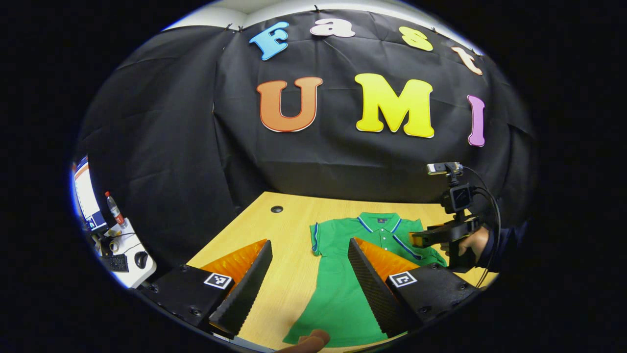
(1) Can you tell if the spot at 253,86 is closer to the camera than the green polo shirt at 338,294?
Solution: no
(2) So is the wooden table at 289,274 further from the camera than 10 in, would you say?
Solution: yes
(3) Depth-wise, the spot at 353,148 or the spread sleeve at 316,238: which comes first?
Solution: spread sleeve at 316,238
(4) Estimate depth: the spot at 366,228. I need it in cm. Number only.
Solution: 51.0
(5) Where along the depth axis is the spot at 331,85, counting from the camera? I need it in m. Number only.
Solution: 0.562
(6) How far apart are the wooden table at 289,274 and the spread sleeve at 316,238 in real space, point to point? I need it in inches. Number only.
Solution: 6.5
